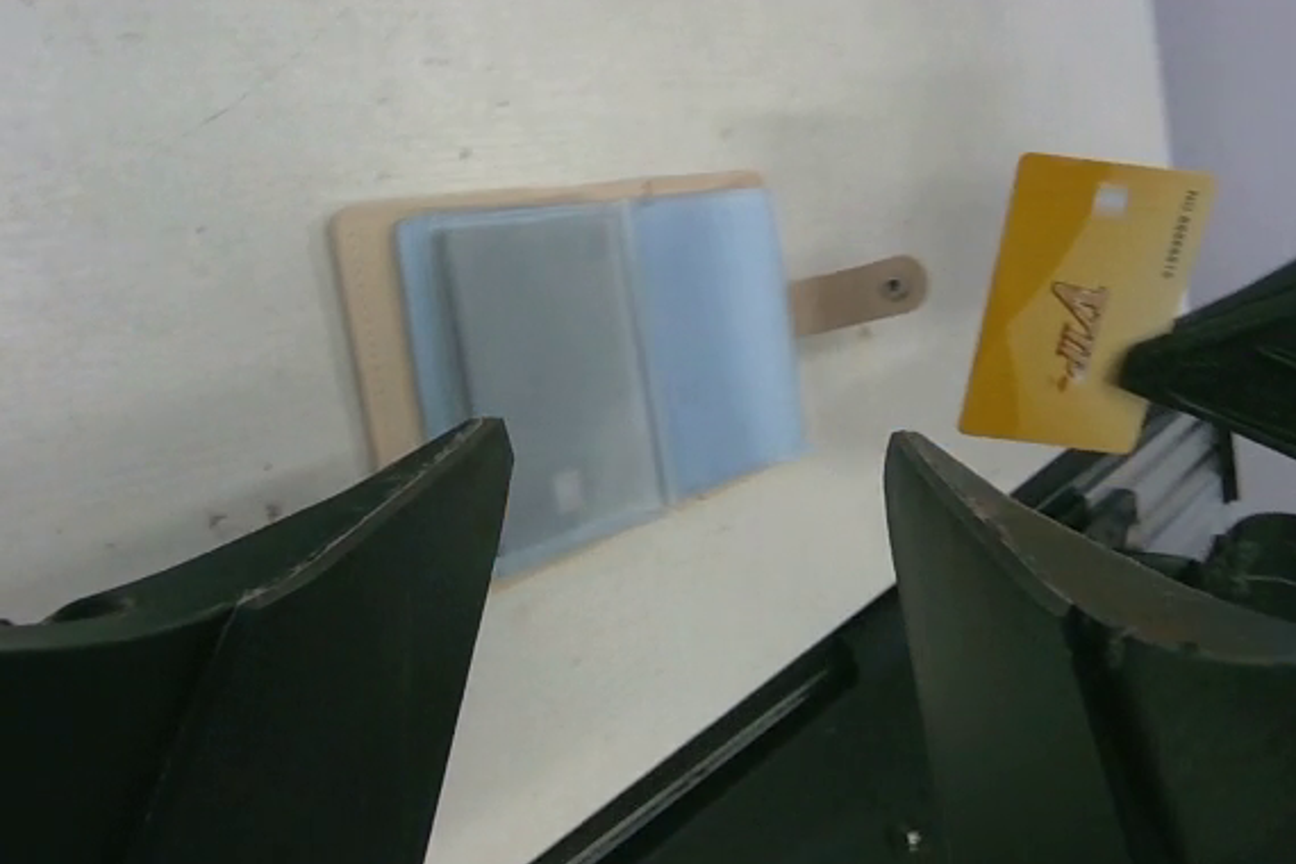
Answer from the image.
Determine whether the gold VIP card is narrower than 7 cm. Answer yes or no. yes
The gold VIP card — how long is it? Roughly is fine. approximately 8 cm
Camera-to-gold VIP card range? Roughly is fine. approximately 24 cm
